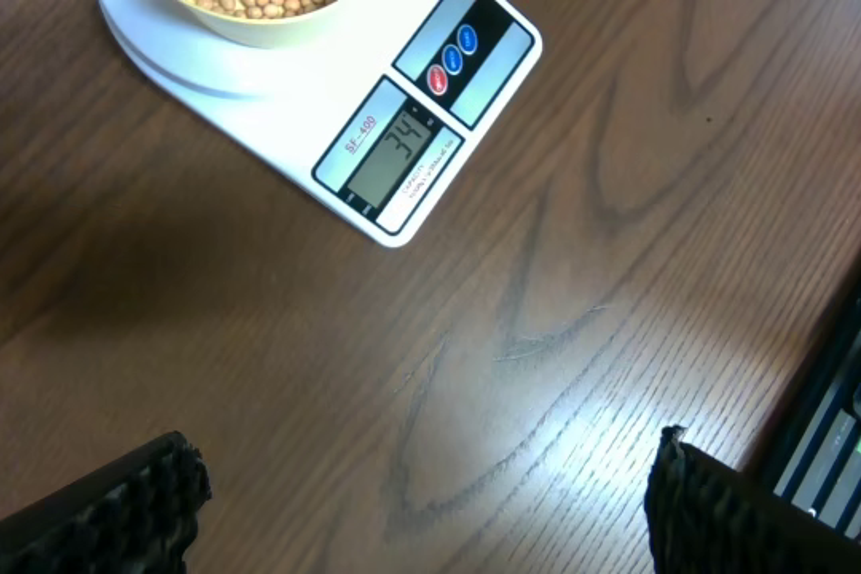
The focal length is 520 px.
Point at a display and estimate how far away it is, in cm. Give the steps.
Location: (401, 144)
Edge pixels: (361, 197), (417, 122)
Size in pixels = √((417 - 361)² + (197 - 122)²) = 94 px
True size ≈ 5.1 cm
Depth = focal length · true size / size in pixels = 520 · 5.1 / 94 = 28.2 cm
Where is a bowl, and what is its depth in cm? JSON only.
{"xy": [294, 31], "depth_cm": 22.3}
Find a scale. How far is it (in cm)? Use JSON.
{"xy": [365, 109], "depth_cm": 27.1}
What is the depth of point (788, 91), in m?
0.330
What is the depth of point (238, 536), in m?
0.273
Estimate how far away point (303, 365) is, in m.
0.282
